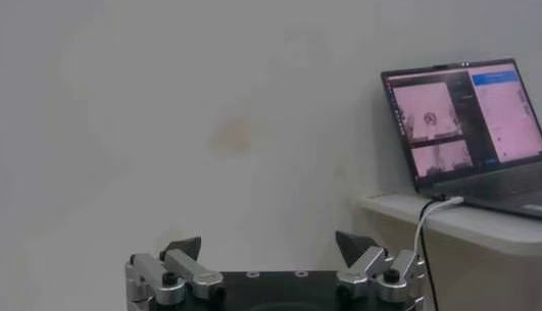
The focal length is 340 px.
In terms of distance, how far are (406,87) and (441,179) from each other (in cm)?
21.7

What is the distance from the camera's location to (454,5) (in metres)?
0.861

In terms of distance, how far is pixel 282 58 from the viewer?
0.700 m

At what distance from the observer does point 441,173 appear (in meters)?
0.716

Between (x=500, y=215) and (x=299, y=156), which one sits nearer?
(x=500, y=215)

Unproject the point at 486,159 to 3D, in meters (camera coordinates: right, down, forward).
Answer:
(0.474, 0.010, 0.762)

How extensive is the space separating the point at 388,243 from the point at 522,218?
1.105ft

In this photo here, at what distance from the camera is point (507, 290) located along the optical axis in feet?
2.619

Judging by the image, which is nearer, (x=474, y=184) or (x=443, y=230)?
(x=443, y=230)

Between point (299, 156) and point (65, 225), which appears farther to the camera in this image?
point (299, 156)

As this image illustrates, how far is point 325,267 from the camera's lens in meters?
0.731

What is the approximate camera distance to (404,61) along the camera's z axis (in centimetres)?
80.8

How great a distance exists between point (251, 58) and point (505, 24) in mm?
715

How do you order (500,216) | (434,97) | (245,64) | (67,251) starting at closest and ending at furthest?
(500,216), (67,251), (245,64), (434,97)

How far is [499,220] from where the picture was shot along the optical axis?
0.480m

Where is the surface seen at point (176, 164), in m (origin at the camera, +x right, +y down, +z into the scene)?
(-0.180, 0.018, 0.628)

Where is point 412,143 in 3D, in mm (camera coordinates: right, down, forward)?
(297, -25, 722)

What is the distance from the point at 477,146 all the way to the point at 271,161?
18.30 inches

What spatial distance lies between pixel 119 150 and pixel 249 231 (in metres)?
0.294

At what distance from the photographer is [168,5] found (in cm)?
62.2

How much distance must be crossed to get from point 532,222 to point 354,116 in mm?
382

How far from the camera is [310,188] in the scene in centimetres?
72.1

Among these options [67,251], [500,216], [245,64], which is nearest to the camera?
[500,216]
